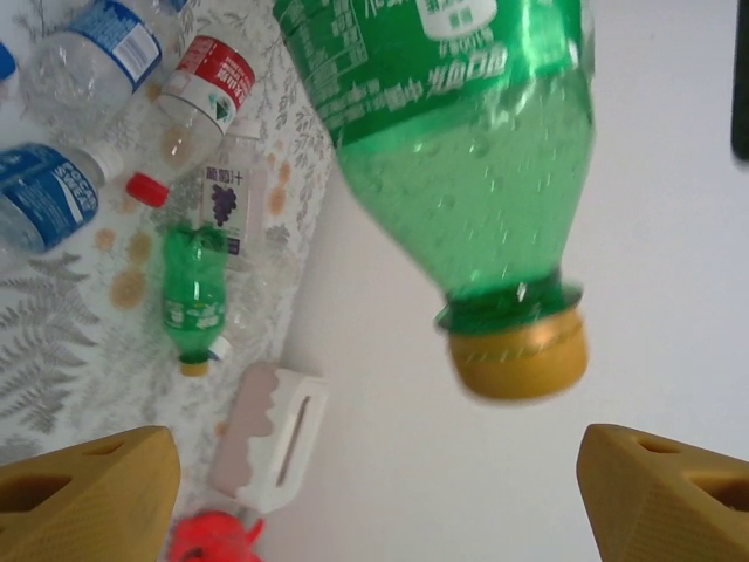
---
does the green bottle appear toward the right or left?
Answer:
left
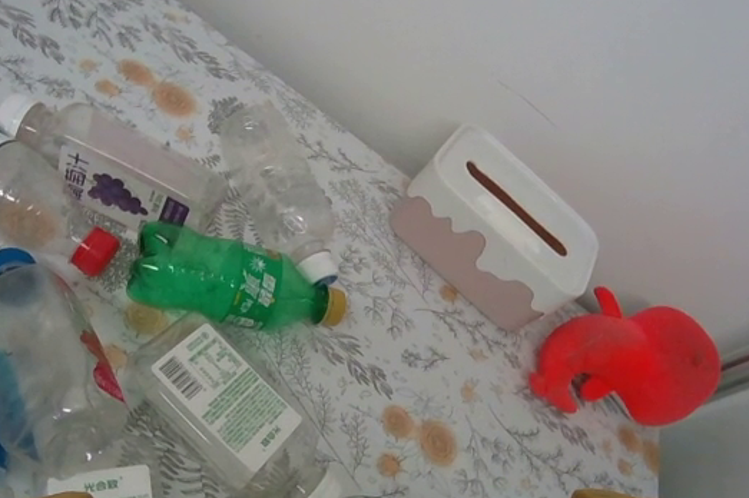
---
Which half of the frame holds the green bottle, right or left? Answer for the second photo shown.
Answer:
left
